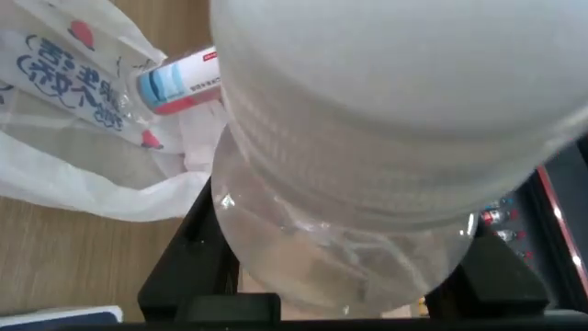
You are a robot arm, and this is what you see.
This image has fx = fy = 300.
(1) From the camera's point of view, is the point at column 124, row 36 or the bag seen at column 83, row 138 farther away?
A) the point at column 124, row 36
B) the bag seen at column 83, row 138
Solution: A
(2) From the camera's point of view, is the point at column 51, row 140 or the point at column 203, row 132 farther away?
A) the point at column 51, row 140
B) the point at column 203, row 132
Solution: B
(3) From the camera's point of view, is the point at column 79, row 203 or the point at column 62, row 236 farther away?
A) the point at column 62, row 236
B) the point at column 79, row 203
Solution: A
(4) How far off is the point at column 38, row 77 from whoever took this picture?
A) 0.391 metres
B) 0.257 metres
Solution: B
